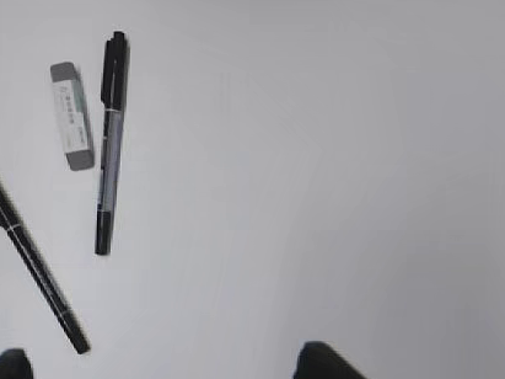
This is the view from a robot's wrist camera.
> Would a finger opening of 33 mm be too small for the grey-and-white eraser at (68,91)?
Options: Yes | No
No
> left or right: which way should the grey-and-white eraser move to be centred horizontally in the shot?
Options: left | right
right
